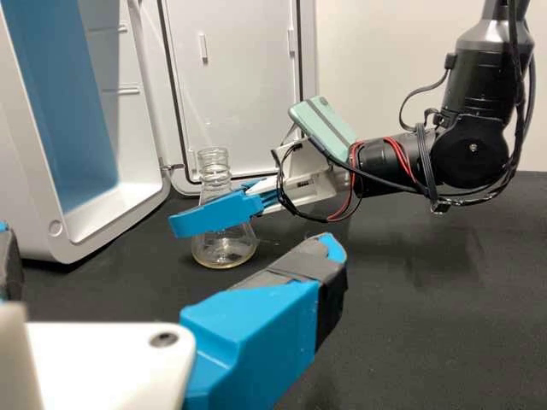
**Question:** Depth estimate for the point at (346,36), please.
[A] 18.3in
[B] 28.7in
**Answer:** [B] 28.7in

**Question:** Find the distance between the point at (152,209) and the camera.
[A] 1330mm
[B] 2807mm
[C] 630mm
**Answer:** [C] 630mm

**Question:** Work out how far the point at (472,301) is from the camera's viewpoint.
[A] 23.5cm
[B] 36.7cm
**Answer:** [B] 36.7cm

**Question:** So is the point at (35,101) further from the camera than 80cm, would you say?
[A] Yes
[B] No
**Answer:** [B] No

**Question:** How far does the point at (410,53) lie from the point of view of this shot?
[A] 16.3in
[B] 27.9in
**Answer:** [B] 27.9in

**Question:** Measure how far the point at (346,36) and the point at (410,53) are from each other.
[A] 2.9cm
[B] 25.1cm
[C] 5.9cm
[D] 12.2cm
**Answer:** [D] 12.2cm

